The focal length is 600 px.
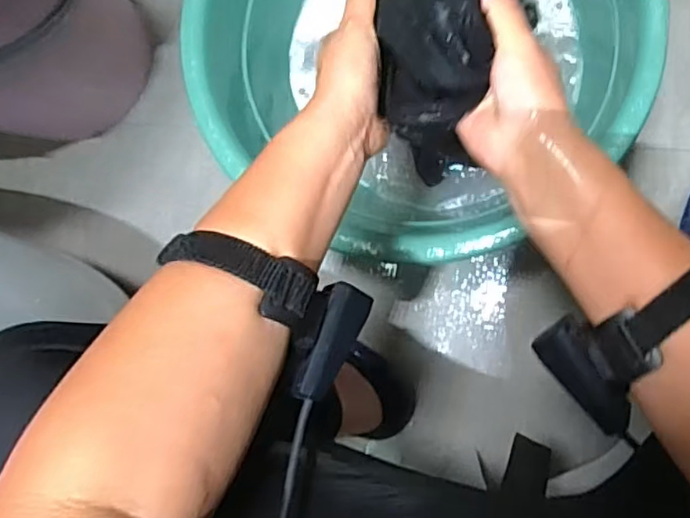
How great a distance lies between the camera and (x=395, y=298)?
83.1cm

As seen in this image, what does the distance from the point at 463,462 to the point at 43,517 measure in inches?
24.37

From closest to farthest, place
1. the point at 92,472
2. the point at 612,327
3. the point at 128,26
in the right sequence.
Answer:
the point at 92,472 < the point at 612,327 < the point at 128,26

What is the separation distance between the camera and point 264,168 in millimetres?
380

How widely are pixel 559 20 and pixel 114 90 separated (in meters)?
0.63

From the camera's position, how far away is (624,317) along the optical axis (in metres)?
0.33

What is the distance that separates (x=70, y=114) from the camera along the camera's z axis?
84.8cm

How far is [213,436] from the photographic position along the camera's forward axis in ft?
1.02

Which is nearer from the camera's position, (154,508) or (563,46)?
(154,508)

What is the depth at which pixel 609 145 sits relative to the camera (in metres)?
0.57

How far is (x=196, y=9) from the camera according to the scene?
68.0 centimetres

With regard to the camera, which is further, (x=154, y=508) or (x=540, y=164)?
(x=540, y=164)

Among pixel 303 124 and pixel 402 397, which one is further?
pixel 402 397

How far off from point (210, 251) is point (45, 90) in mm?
570

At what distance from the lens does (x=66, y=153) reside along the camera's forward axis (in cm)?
96.5

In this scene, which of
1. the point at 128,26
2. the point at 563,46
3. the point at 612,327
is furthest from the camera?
the point at 128,26

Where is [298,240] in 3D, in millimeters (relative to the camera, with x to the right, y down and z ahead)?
(-24, -14, 364)

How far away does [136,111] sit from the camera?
943 millimetres

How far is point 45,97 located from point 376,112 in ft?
1.79

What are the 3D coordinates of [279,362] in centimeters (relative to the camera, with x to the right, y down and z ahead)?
(-3.1, 5.2, 35.1)

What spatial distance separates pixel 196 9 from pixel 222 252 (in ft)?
1.46

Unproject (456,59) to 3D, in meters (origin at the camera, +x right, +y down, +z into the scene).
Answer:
(0.073, -0.131, 0.375)

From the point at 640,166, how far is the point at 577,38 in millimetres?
198
